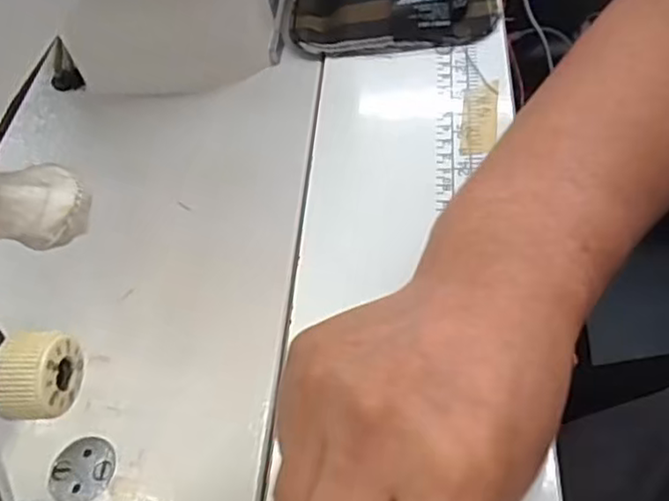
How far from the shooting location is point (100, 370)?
0.308m

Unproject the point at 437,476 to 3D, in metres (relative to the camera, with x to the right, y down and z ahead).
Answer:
(0.027, 0.057, 0.181)

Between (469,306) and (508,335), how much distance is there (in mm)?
15

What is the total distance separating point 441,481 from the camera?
180mm

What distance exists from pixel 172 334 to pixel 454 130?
169 millimetres

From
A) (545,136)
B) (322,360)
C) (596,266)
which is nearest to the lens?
(322,360)

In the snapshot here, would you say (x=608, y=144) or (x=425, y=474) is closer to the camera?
(x=425, y=474)

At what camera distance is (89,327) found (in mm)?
318

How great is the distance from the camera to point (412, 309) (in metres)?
0.222

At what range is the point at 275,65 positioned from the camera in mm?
400

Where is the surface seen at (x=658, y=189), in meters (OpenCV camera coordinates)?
(0.127, -0.024, 0.259)

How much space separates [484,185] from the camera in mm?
255

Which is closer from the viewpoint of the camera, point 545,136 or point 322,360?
point 322,360

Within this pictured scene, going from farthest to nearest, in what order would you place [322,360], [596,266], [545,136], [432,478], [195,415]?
[195,415] → [545,136] → [596,266] → [322,360] → [432,478]

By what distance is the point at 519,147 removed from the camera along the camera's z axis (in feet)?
0.870

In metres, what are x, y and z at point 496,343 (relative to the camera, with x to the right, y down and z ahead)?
(0.050, 0.028, 0.212)

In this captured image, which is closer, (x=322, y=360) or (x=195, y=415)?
(x=322, y=360)

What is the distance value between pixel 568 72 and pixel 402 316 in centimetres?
14.4

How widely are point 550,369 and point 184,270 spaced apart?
0.588 feet

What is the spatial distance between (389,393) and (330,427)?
0.063 feet

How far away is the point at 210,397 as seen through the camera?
0.960 feet

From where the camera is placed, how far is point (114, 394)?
0.300m

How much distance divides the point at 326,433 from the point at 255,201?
16.9cm
